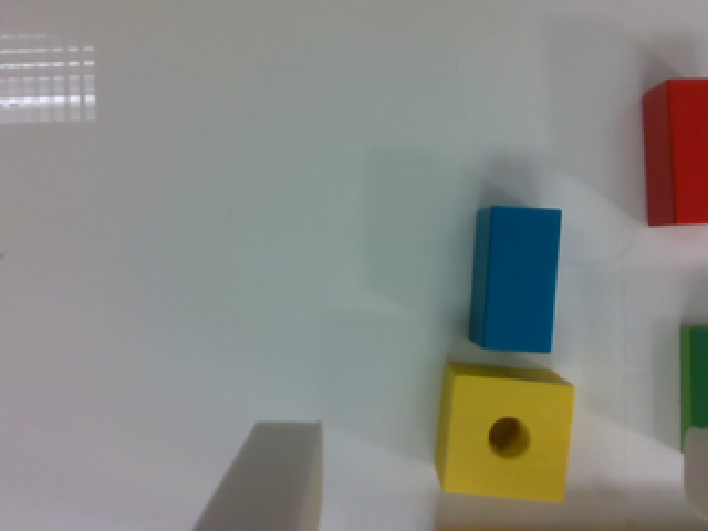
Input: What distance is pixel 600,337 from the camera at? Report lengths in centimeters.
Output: Around 31.2 centimeters.
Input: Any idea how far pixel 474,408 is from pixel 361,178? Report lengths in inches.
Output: About 4.4 inches apart.
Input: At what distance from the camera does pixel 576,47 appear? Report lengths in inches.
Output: Somewhere near 11.9 inches.
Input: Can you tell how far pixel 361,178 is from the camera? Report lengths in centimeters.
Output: Somewhere near 30.8 centimeters.
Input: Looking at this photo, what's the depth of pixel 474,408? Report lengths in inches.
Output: Close to 11.2 inches.
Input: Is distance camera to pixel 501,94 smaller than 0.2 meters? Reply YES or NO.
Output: NO
